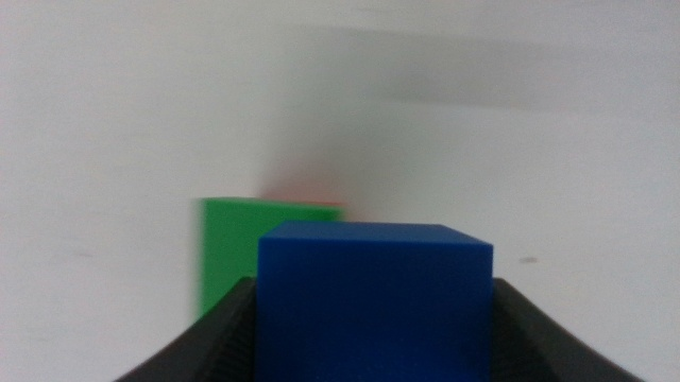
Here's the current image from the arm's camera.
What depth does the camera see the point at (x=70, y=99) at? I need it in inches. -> That's 11 inches.
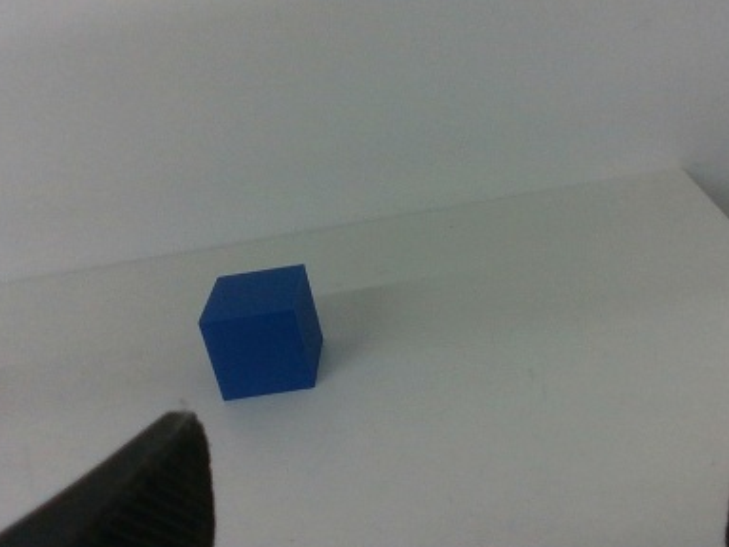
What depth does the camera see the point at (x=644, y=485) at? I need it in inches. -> That's 15 inches.
